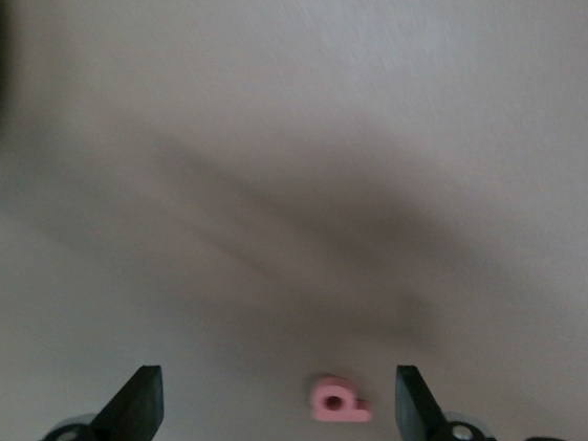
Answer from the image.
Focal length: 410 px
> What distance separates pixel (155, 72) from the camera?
7.9 inches
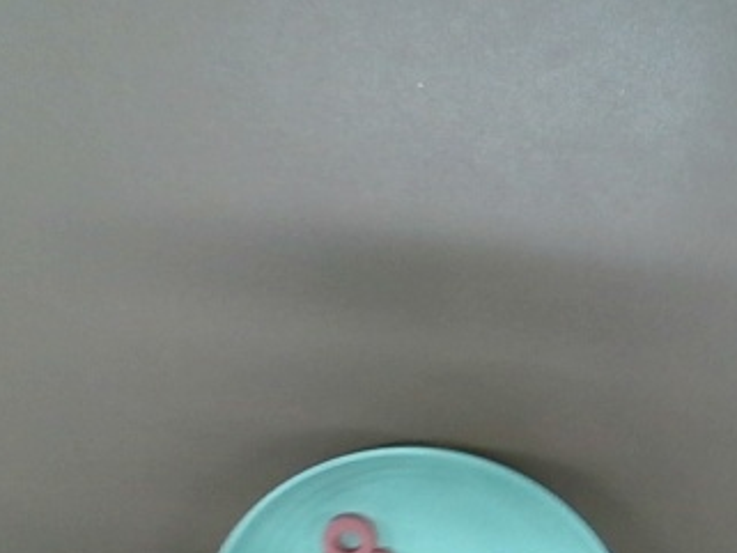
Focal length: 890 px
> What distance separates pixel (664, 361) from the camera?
15.1 inches
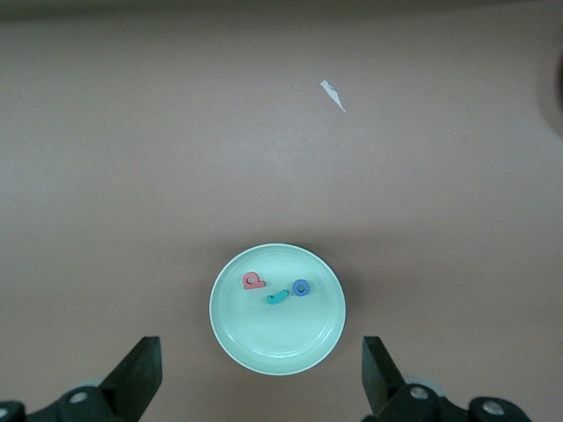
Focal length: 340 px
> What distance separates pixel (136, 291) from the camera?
20.8 inches
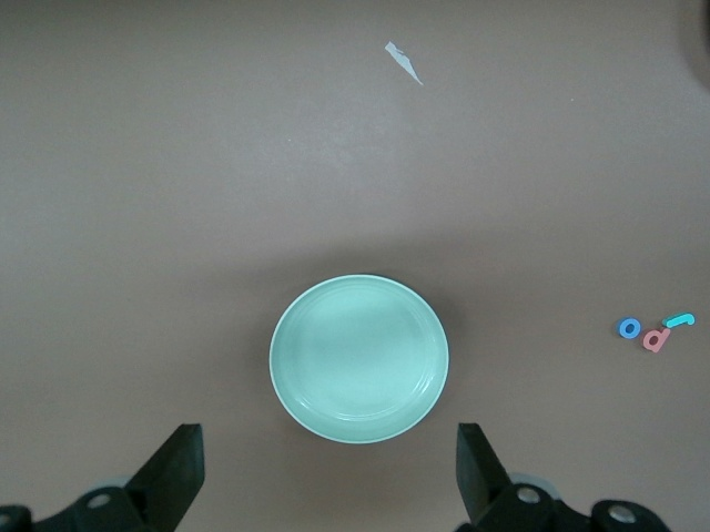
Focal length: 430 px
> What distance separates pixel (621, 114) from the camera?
18.1 inches
